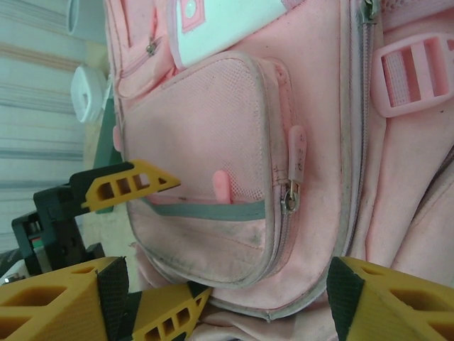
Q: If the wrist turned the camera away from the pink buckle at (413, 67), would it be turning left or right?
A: Left
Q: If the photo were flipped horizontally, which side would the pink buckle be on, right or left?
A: Left
